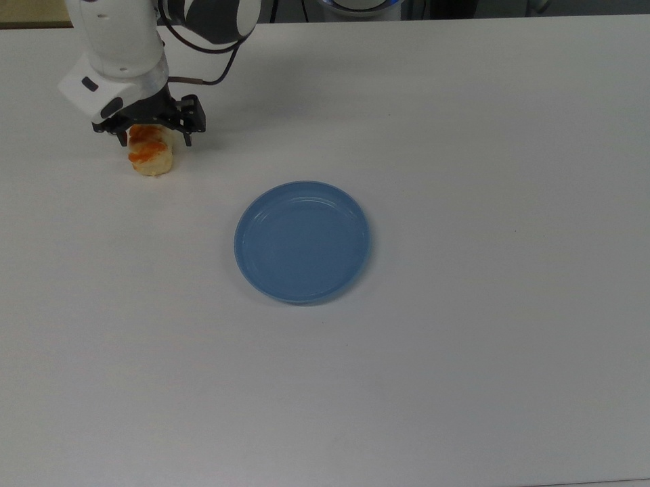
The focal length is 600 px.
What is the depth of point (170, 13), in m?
0.704
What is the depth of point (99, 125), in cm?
85.3
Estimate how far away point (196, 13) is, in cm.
68.8
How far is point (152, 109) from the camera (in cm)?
80.0
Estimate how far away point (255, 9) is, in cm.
71.4
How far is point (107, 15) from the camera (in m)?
0.624
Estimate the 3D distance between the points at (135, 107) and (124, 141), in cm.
14.1
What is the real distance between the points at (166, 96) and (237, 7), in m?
0.190
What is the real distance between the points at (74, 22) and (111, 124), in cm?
24.2
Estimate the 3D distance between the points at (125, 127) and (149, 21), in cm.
23.4
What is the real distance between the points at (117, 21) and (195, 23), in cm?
9.1
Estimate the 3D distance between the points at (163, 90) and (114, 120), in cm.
13.4
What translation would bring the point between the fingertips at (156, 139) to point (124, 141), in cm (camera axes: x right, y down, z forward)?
-3.9, 0.6, -2.4
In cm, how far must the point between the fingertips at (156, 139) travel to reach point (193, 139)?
5.7
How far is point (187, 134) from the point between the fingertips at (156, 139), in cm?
5.9
